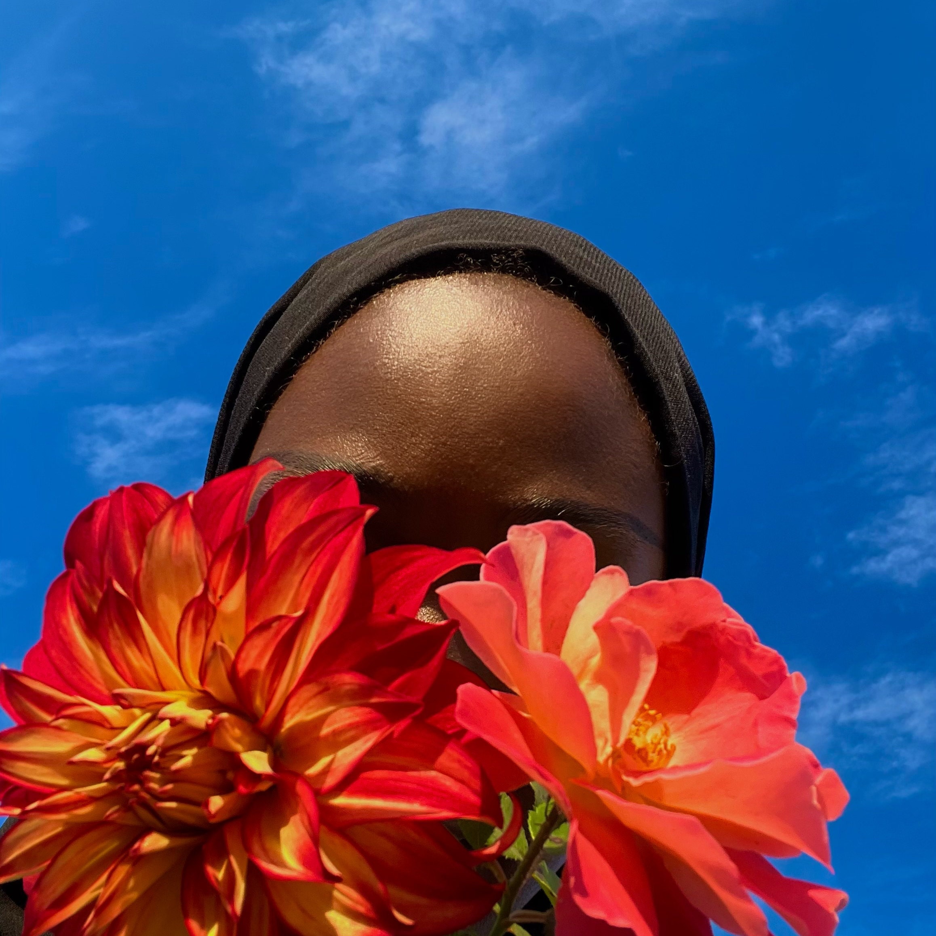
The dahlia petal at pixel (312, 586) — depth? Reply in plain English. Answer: That's 379 millimetres.
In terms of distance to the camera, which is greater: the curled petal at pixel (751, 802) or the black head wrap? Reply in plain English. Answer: Farther: the black head wrap
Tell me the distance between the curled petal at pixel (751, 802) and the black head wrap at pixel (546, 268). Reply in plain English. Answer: Best guess: 311 millimetres.
